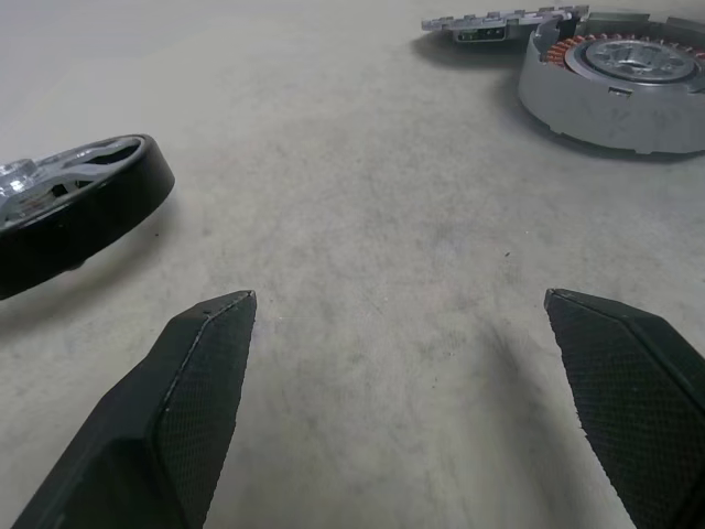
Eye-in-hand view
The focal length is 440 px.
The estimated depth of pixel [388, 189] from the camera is 17.0 centimetres.
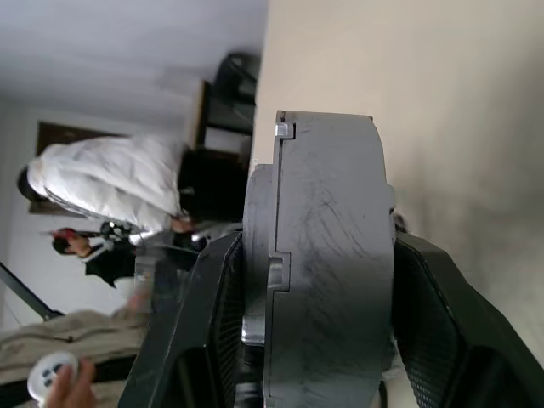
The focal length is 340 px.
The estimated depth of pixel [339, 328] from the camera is 7.5 centimetres.
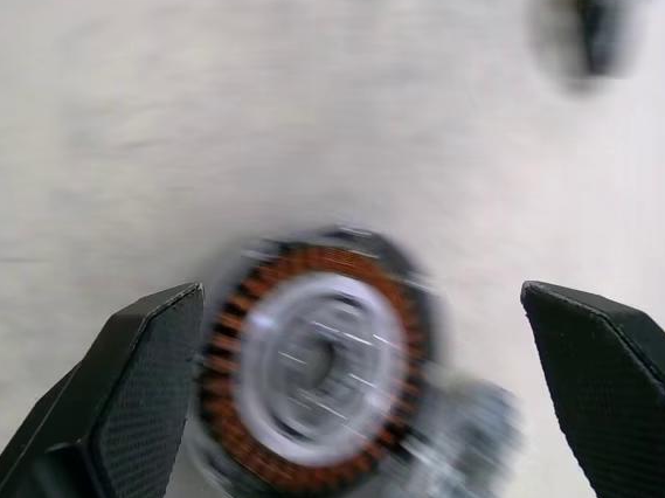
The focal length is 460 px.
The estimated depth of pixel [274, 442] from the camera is 14.1 centimetres.
